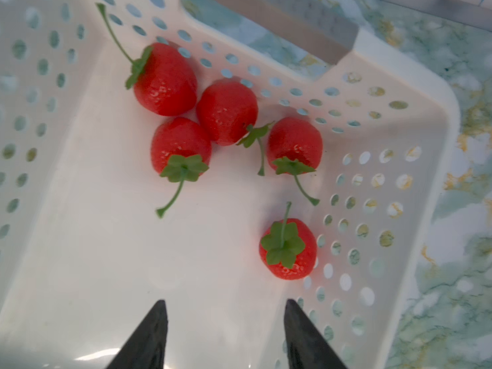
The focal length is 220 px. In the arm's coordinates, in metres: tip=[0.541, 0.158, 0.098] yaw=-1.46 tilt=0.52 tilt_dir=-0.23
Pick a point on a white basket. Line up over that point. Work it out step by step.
White basket: pixel (37, 330)
Going straight down, the gripper lands at: (202, 259)
Error right in the image ≈ -0.112 m
Error up in the image ≈ -0.041 m
Image right, in the arm's axes = (cos(yaw), sin(yaw)) = (cos(-1.46), sin(-1.46)) = (0.111, -0.994)
Image up, in the arm's axes = (-sin(yaw), cos(yaw)) = (0.994, 0.111)
Move = error right · image right + error up · image up = -0.112 · (0.111, -0.994) + (-0.041) · (0.994, 0.111) = (-0.053, 0.107) m
Target = tip + move = (0.541, 0.158) + (-0.053, 0.107) = (0.488, 0.265) m
Length of the move = √((-0.053)² + 0.107²) = 0.119 m
Lined up before moving (within 0.02 m)? 0.119 ≥ 0.02, so no
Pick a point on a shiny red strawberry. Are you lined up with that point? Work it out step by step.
Shiny red strawberry: pixel (228, 104)
Going straight down, the gripper lands at: (202, 259)
Error right in the image ≈ 0.012 m
Error up in the image ≈ 0.099 m
Image right, in the arm's axes = (cos(yaw), sin(yaw)) = (cos(-1.46), sin(-1.46)) = (0.111, -0.994)
Image up, in the arm's axes = (-sin(yaw), cos(yaw)) = (0.994, 0.111)
Move = error right · image right + error up · image up = 0.012 · (0.111, -0.994) + 0.099 · (0.994, 0.111) = (0.100, -0.001) m
Target = tip + move = (0.541, 0.158) + (0.100, -0.001) = (0.641, 0.157) m
Length of the move = √(0.100² + (-0.001)²) = 0.100 m
Lined up (within 0.02 m)? 0.100 ≥ 0.02, so no
